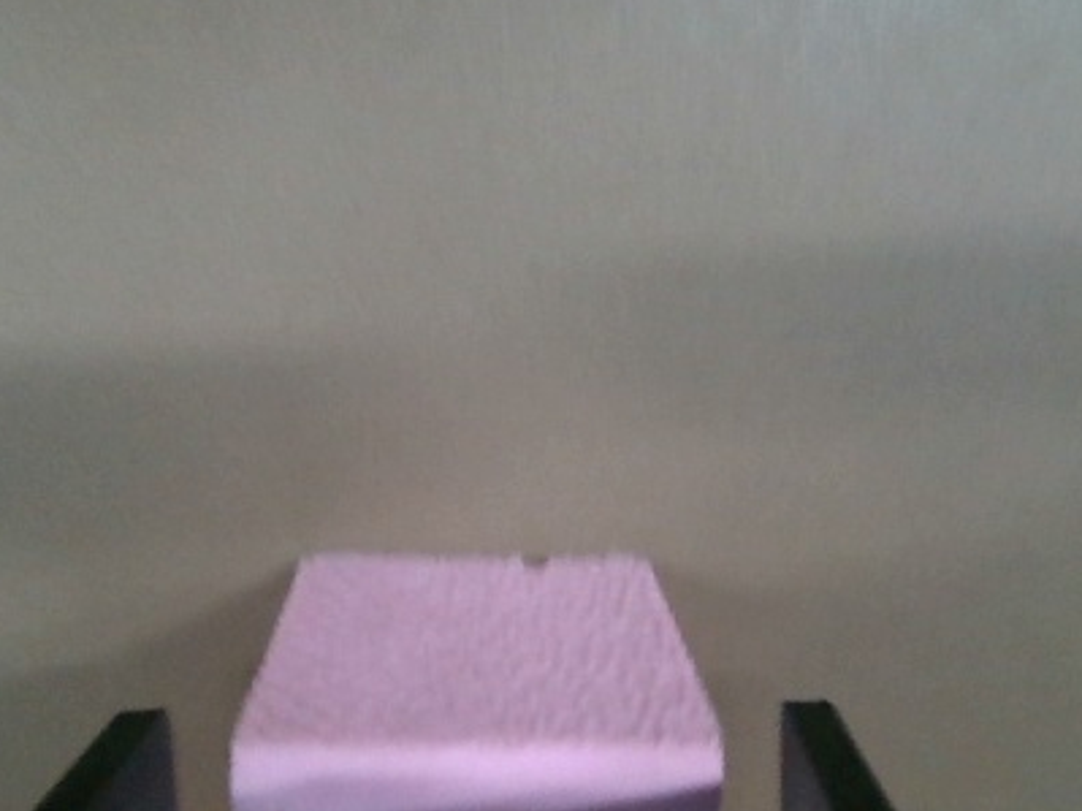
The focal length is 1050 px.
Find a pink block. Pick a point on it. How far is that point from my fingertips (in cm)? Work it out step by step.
Where the fingertips would meet: at (482, 720), depth ≈ 16.4 cm
Pink block: at (475, 741), depth ≈ 13.1 cm
Forward = object depth - fingertip depth = 13.1 - 16.4 = -3.3 cm
Right of the fingertips ≈ 0.1 cm
Down from the fingertips ≈ -0.9 cm
Total distance = √(forward² + right² + down²) = √((-3.3)² + 0.1² + (-0.9)²) = 3.4 cm
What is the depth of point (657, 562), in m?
0.185
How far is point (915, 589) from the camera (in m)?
0.190
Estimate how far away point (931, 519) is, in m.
0.188
